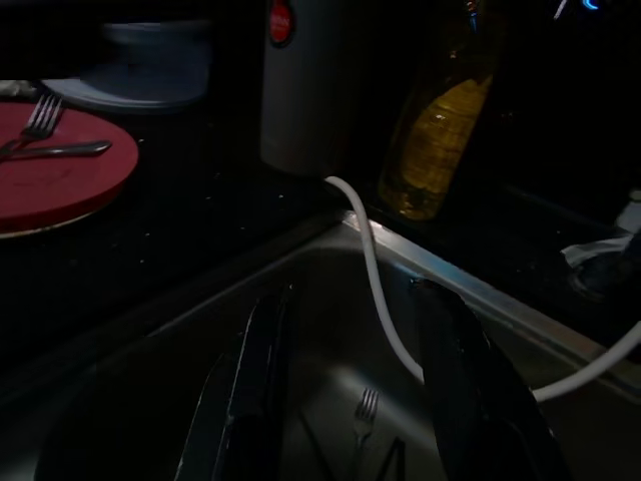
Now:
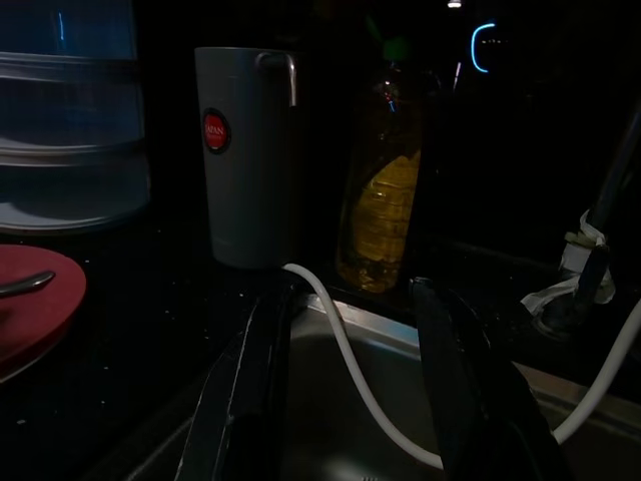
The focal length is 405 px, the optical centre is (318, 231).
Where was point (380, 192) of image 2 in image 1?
[439, 115]
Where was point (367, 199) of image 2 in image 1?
[423, 122]
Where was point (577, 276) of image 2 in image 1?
[630, 235]
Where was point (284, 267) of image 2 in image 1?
[327, 179]
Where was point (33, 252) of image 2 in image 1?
[94, 121]
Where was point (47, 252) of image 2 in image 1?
[106, 123]
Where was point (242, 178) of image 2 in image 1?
[300, 78]
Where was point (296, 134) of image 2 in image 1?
[363, 39]
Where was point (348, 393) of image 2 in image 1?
[366, 308]
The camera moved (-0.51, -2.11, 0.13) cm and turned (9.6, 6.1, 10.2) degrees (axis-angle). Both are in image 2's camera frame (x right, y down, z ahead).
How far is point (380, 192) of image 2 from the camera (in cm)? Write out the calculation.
In image 1: (439, 115)
Lens distortion: small
With the camera's turn undone = (439, 115) rotated by (-9.6, -6.1, -10.2) degrees = (375, 173)
Disparity in y = 173 - 192 = -19 px
Pixels from centre = 173 - 231 = -58 px
Depth = (focal length * move down - pixels from centre * move ahead) / disparity = (405 * (-2.11) - (-58) * 0.13) / (-19) = (-854.55 - (-7.54)) / (-19) = -847.01 / (-19) = 44.6 cm
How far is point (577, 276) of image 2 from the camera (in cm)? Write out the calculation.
In image 1: (630, 235)
Lens distortion: small
With the camera's turn undone = (630, 235) rotated by (-9.6, -6.1, -10.2) degrees = (570, 252)
Disparity in y = 252 - 276 = -24 px
Pixels from centre = 252 - 231 = 21 px
Depth = (focal length * move down - pixels from centre * move ahead) / disparity = (405 * (-2.11) - 21 * 0.13) / (-24) = (-854.55 - 2.73) / (-24) = -857.28 / (-24) = 35.7 cm
